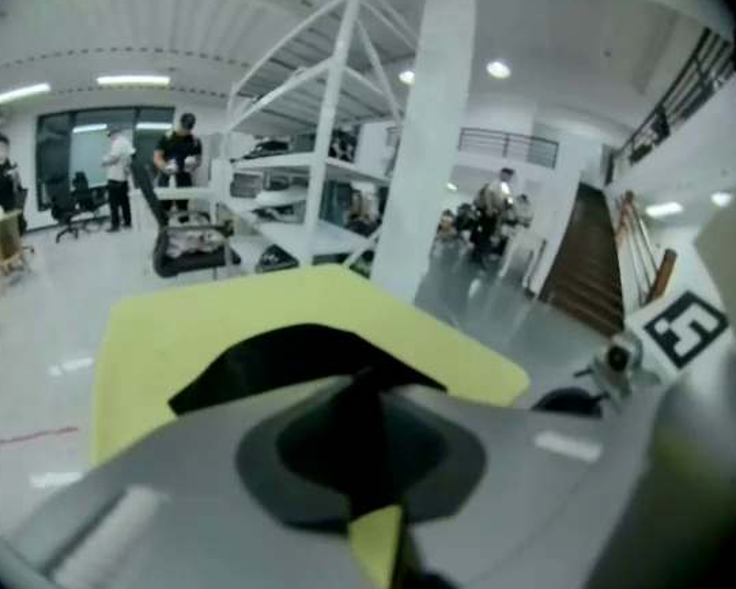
Please determine whether the spot at <365, 151> is closer to the camera than the spot at <210, 105>.

no

Please compute the straight-line distance between the spot at <301, 121> and the spot at <231, 203>.

3.4 feet

I want to know how far the spot at <301, 121> is from the camera.

4.2 feet

